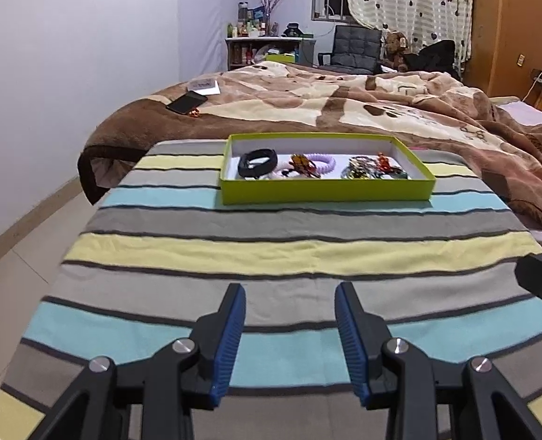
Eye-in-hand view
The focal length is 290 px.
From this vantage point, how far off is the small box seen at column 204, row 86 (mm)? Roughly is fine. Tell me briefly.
Approximately 972 millimetres.
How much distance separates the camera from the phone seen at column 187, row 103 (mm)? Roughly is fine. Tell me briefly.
About 867 millimetres from the camera.
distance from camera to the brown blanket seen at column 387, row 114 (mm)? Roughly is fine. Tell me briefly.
839 millimetres, roughly.
